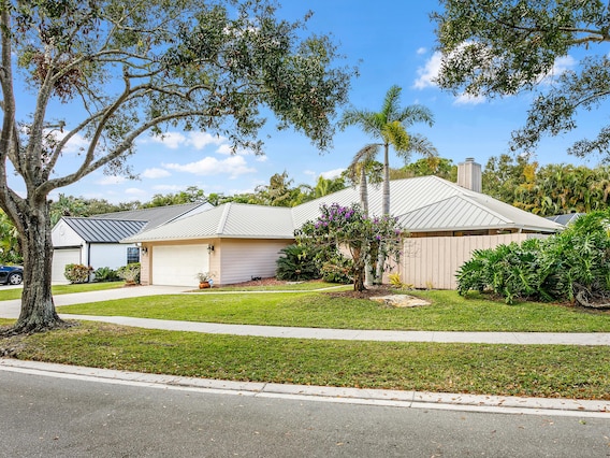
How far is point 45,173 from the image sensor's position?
31.3ft

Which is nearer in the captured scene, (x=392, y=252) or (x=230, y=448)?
(x=230, y=448)

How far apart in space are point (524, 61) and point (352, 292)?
740 cm

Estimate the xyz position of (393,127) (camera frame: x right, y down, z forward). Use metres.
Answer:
(2.91, -3.32, 13.98)

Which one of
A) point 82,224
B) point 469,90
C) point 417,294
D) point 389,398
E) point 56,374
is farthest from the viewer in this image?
point 82,224

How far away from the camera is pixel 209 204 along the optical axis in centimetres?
3125

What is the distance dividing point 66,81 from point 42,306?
522 centimetres

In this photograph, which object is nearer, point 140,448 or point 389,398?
point 140,448

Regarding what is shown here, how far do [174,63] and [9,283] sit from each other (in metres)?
23.1

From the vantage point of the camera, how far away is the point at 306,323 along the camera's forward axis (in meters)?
9.54

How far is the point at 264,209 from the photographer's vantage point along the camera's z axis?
25.1 m

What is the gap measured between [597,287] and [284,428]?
8864 millimetres

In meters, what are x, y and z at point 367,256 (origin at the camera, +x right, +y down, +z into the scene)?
(1.82, 0.79, 12.38)

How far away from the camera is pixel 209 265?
19782 millimetres

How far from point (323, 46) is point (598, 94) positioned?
554 cm

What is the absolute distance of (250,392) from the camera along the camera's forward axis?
552cm

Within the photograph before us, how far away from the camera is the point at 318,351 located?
7148 mm

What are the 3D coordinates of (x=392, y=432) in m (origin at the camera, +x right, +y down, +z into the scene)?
(0.86, 2.00, 4.19)

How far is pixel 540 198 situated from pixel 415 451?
42.6 meters

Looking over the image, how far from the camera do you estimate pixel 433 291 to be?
12941mm

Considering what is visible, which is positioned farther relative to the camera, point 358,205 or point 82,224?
point 82,224

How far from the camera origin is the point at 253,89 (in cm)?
881

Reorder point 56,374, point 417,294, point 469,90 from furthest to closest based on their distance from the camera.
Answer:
point 417,294
point 469,90
point 56,374
